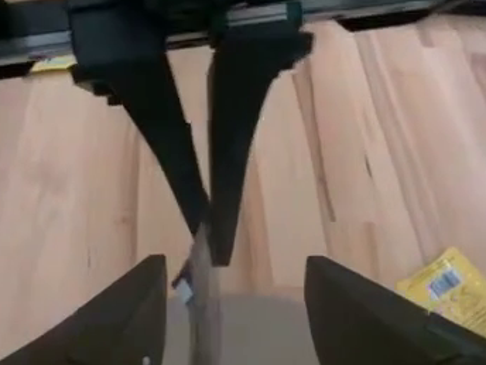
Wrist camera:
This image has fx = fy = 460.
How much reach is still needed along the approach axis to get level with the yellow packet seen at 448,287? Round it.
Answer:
About 0.18 meters, forward only.
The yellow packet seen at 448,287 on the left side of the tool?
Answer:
no
